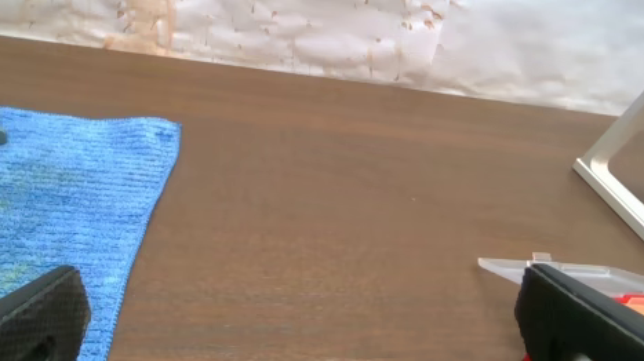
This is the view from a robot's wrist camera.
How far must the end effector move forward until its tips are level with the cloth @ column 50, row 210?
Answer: Roughly 185mm ahead of the tips.
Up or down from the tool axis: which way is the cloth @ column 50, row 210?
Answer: Go down.
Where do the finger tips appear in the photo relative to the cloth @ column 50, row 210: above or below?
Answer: In the photo, the finger tips are below the cloth @ column 50, row 210.
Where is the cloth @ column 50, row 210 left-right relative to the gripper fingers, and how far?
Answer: My estimate is 191mm left.
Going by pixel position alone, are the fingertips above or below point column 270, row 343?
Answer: In the picture, the fingertips are above point column 270, row 343.
